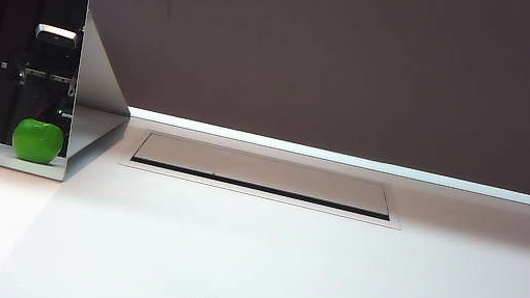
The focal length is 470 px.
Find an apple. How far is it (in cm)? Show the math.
Pixel: (36, 139)
Edges: (12, 134), (60, 148)
Size in pixels = sqrt((60 - 12)^2 + (148 - 134)^2) = 50 px
True size: about 6.4 cm
Depth = focal length * true size / size in pixels = 470 * 6.4 / 50 = 60.2 cm
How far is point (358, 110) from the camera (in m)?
0.72
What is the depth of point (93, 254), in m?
0.50
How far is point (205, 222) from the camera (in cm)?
57.7
